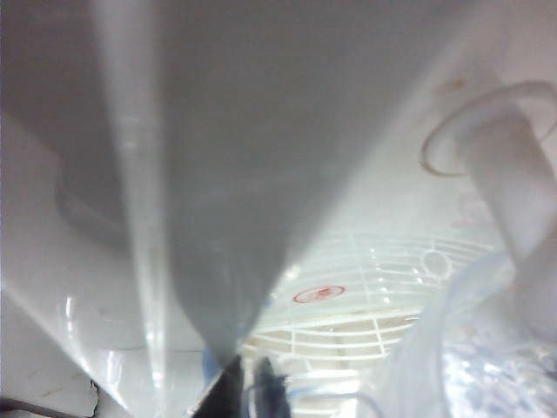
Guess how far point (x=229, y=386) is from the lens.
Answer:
8.3 cm
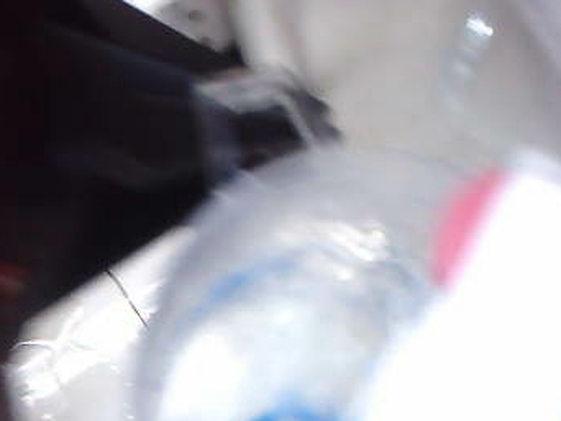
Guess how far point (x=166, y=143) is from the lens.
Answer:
13.5 cm
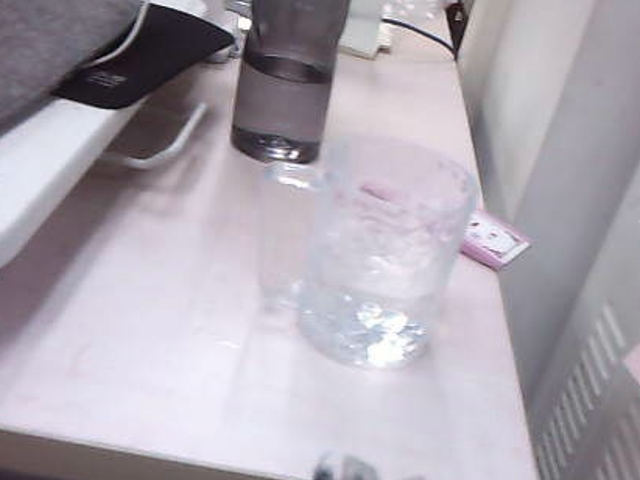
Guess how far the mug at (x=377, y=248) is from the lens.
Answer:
33.2 cm
